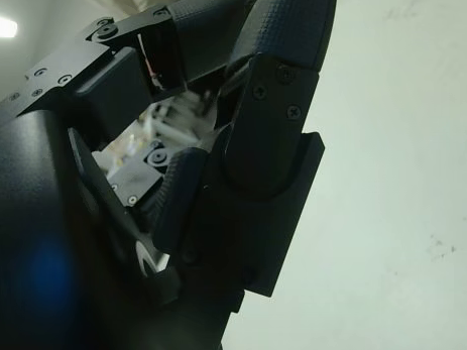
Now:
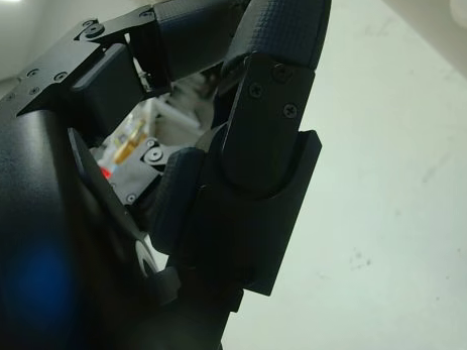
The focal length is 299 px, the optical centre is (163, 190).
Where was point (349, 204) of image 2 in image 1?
[412, 188]
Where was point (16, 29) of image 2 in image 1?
[12, 63]
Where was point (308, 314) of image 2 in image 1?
[385, 317]
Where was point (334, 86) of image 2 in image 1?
[363, 72]
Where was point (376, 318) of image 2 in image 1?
out of view
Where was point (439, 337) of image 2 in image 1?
out of view
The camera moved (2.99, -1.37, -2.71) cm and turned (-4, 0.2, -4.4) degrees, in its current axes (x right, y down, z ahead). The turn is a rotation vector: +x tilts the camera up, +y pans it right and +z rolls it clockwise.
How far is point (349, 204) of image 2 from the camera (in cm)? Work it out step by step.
Same point in image 1: (412, 188)
Lens distortion: small
Without the rotation = (412, 188) rotated by (4, -0.2, 4.4) degrees = (411, 186)
Shift in x = 411 - 349 = 62 px
Pixels from centre = 411 - 163 = 248 px
Depth = (focal length × move right - pixels from centre × move ahead) / shift = (299 × 2.99 - 248 × (-2.71)) / 62 = (894.01 - (-672.08)) / 62 = 1566.09 / 62 = 25.3 cm
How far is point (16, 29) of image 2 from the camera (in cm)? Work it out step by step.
Same point in image 1: (12, 63)
Lens distortion: small
Without the rotation = (12, 63) rotated by (4, -0.2, 4.4) degrees = (17, 25)
Shift in y = 25 - 29 = -4 px, too small to triangulate
Depth by eye ≈ 305.5 cm
